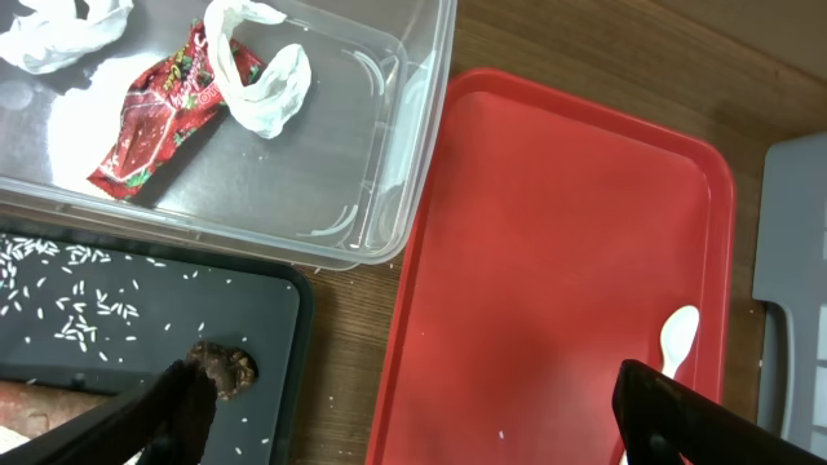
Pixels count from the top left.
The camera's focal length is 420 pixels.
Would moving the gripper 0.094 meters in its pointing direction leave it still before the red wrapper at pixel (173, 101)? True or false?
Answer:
True.
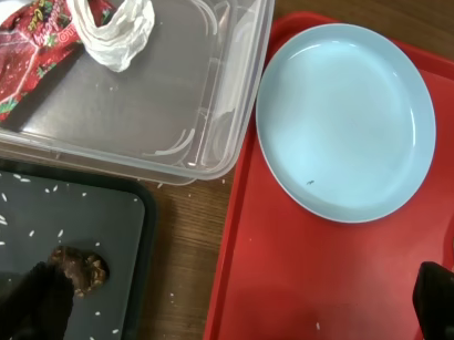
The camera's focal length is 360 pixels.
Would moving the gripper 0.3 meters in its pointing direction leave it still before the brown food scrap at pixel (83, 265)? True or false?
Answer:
False.
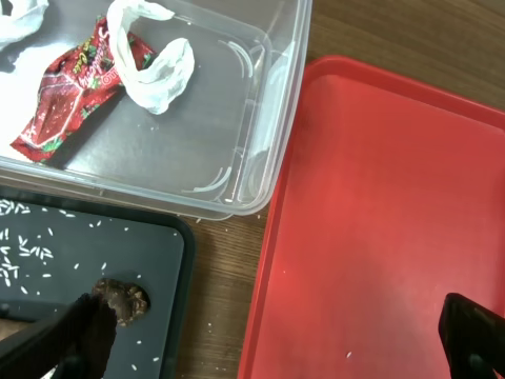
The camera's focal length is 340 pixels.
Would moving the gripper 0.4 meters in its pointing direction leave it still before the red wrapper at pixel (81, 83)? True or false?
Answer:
False.
